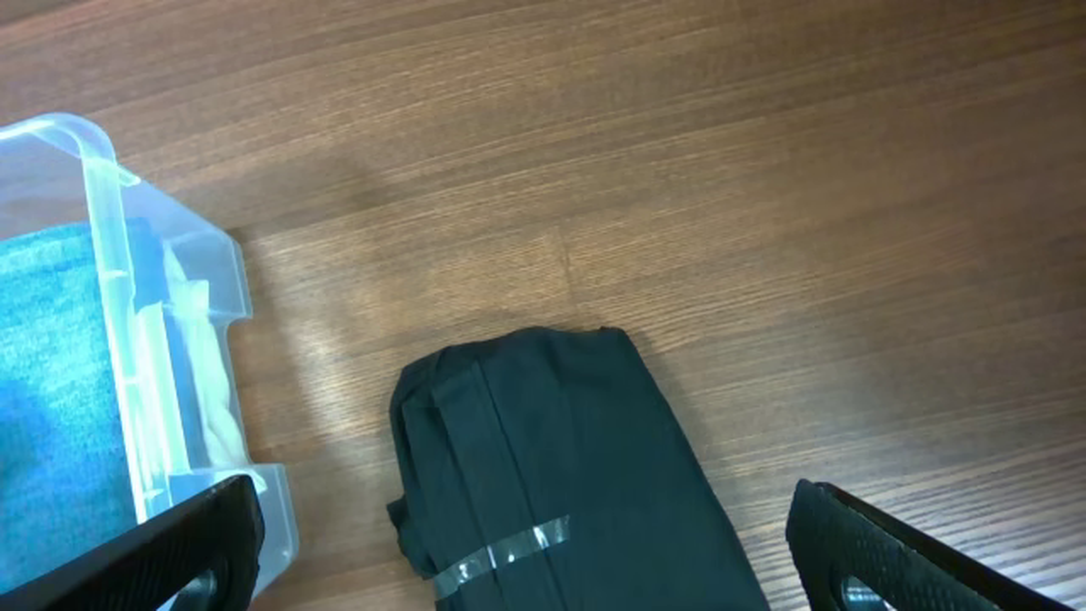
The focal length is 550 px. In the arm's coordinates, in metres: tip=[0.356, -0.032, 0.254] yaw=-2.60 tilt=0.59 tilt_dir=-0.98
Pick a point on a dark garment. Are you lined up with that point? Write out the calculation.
Dark garment: at (537, 431)
Where the gripper would land: (553, 426)
Offset right in the image ≈ -0.009 m
Offset up in the image ≈ -0.003 m
Image right, in the arm's axes = (cos(yaw), sin(yaw)) = (cos(-2.60), sin(-2.60)) = (-0.857, -0.516)
Image up, in the arm's axes = (-sin(yaw), cos(yaw)) = (0.516, -0.857)
Move = offset right · image right + offset up · image up = -0.009 · (-0.857, -0.516) + (-0.003) · (0.516, -0.857) = (0.006, 0.007) m
New position = tip + move = (0.356, -0.032) + (0.006, 0.007) = (0.362, -0.025) m
Length of the move = √(0.006² + 0.007²) = 0.009 m
Lined up (within 0.02 m)? 0.009 < 0.02, so yes
